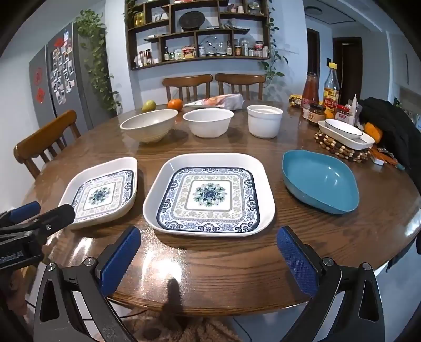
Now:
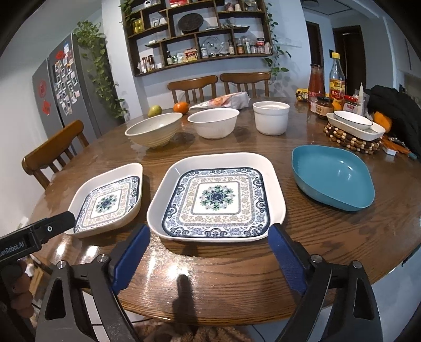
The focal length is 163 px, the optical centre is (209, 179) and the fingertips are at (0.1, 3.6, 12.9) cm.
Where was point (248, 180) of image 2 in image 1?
[239, 180]
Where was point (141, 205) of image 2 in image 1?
[135, 199]
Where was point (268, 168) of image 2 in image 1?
[259, 170]
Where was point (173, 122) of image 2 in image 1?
[169, 119]
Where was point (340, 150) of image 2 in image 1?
[328, 157]
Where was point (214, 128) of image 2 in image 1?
[208, 128]
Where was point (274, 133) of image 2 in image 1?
[266, 137]
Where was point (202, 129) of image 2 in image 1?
[196, 128]
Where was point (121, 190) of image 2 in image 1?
[115, 183]
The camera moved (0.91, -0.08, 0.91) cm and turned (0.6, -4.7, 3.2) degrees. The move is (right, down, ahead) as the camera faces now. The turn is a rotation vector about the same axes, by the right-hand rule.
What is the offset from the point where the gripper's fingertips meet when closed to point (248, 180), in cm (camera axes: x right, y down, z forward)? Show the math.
Match in image 1: (239, 180)
Lens distortion: small
Corrected for the turn = (239, 180) rotated by (-0.6, 4.7, -3.2) degrees = (253, 180)
Shift in x = 253 - 248 = 5 px, too small to triangulate
Estimated depth ≈ 21.2 cm
Right of the camera = (x - centre x) × depth / focal length = (248 - 209) × 21.2 / 163 = 5.1 cm
Down from the camera = (y - centre y) × depth / focal length = (180 - 179) × 21.2 / 163 = 0.1 cm
Offset = (right, down, depth) - fingertips = (5.1, 0.1, 21.2) - (0.1, 3.6, 12.9) = (5.0, -3.5, 8.3) cm
Is that point where the fingertips would close? no
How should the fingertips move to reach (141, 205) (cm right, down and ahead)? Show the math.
Match in image 1: (135, 199)
Lens distortion: too large to triangulate
Estimated depth ≈ 20.8 cm
Right of the camera ≈ -9.3 cm
Down from the camera ≈ 3.5 cm
Offset = (right, down, depth) - fingertips = (-9.3, 3.5, 20.8) - (0.1, 3.6, 12.9) = (-9.4, -0.1, 7.9) cm
Is that point where the fingertips would close? no
